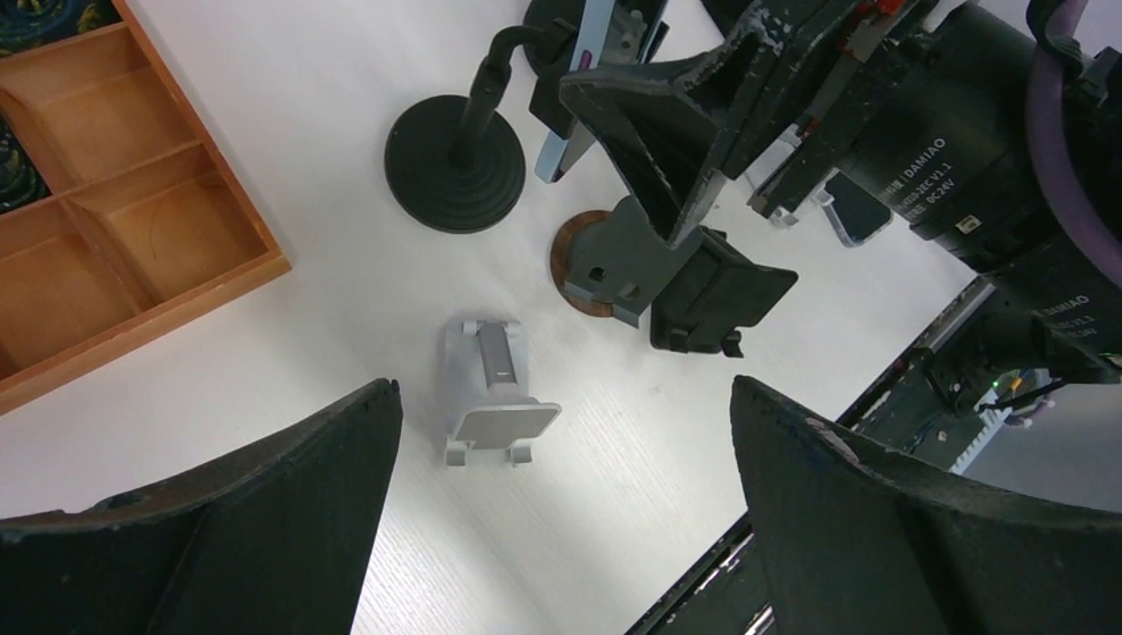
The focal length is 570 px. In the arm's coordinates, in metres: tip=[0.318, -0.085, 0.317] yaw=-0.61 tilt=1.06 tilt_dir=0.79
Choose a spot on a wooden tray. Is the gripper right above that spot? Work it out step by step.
Wooden tray: at (146, 245)
Going straight down, the gripper lands at: (450, 401)
Offset right in the picture: about -0.208 m
Offset up in the picture: about 0.105 m
Picture right, in the arm's axes = (cos(yaw), sin(yaw)) = (cos(-0.61), sin(-0.61)) = (0.820, -0.573)
Picture up, in the arm's axes = (-sin(yaw), cos(yaw)) = (0.573, 0.820)
Move = offset right * picture right + offset up * picture up = -0.208 * (0.820, -0.573) + 0.105 * (0.573, 0.820) = (-0.110, 0.205) m
New position = tip + move = (0.318, -0.085) + (-0.110, 0.205) = (0.208, 0.120) m
Distance to move = sqrt((-0.110)^2 + 0.205^2) = 0.233 m
Lined up (within 0.02 m)? 0.233 >= 0.02, so no
